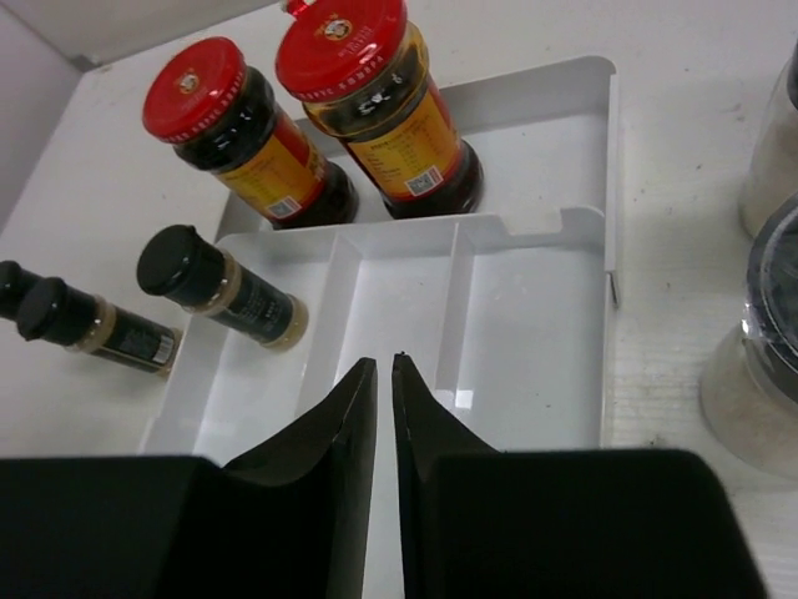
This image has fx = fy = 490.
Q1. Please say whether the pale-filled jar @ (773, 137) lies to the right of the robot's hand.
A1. yes

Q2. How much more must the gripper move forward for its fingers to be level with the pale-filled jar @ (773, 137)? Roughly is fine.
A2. 3 in

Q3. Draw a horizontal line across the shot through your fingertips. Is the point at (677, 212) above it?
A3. yes

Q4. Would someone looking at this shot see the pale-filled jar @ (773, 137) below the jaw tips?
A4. no

